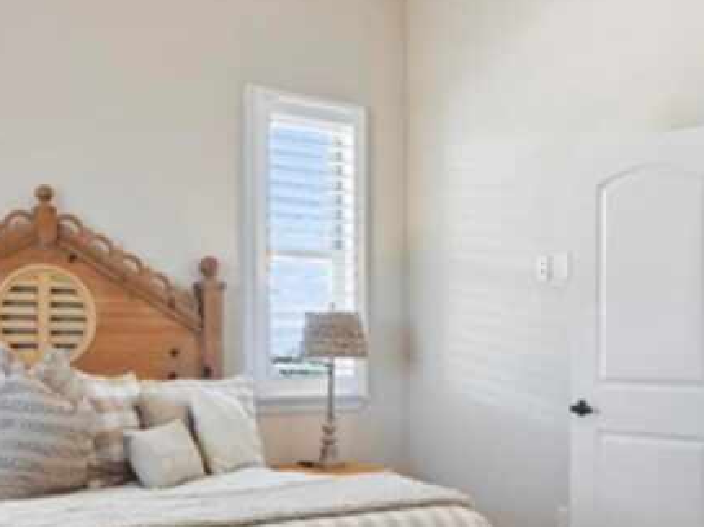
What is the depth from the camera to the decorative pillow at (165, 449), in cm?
357.8
